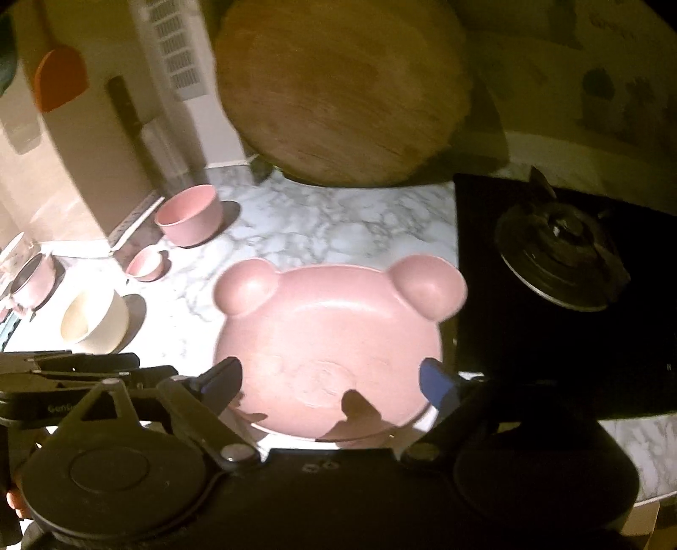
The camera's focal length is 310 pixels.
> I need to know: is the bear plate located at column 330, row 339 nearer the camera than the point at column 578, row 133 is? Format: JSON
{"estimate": true}
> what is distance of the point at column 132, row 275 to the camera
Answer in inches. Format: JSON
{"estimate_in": 17}
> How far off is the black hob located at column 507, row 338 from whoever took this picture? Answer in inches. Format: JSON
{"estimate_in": 11}
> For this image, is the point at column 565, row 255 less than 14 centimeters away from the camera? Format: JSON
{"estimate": false}
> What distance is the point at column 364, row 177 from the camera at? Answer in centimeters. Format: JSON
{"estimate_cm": 48}
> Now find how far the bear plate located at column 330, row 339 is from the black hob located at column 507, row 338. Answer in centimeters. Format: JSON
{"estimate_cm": 18}
